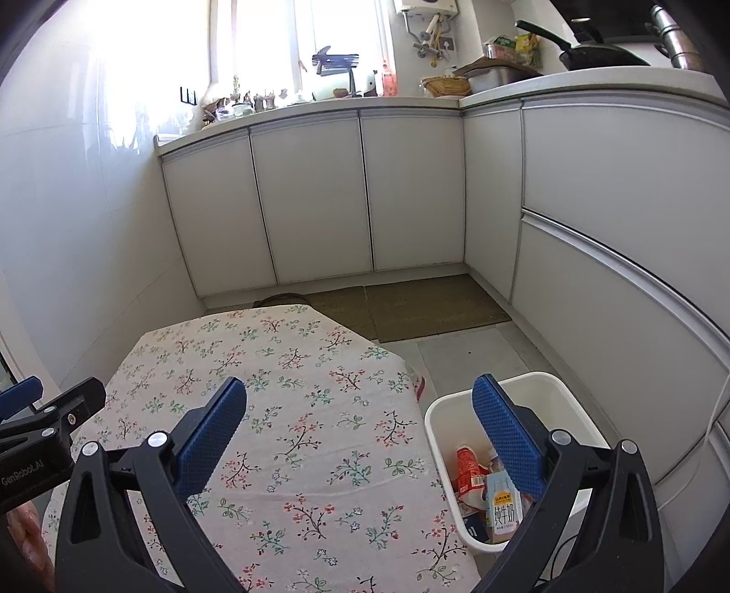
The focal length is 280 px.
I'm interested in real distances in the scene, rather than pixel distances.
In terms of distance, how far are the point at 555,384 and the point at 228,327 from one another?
1.997 ft

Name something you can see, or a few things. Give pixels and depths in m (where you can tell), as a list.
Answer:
- milk carton [502, 504]: 0.301 m
- black pan [593, 54]
- tablecloth [283, 402]: 0.379 m
- red packet [470, 470]: 0.362 m
- counter [329, 106]: 0.814 m
- white trash bin [542, 388]: 0.351 m

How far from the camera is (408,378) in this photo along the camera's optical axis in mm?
413

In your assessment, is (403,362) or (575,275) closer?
(403,362)

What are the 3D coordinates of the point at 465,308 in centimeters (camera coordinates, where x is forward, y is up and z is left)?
(100.6, -2.5, -39.7)

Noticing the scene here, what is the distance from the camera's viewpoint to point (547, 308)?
25.23 inches

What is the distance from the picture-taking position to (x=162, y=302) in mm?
858

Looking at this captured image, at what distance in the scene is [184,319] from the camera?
996 millimetres

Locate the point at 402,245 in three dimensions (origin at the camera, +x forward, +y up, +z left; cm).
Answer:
(111.5, 23.0, -17.2)

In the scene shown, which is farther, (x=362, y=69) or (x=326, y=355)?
(x=362, y=69)

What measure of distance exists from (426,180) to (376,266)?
40.7 centimetres

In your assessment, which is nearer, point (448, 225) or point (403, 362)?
point (403, 362)

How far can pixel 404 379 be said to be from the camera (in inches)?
15.90

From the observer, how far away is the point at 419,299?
1.087m

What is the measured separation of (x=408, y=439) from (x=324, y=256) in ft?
2.934

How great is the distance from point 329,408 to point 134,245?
85.6 cm

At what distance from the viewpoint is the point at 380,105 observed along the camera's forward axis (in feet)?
2.706

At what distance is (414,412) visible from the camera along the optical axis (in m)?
0.348
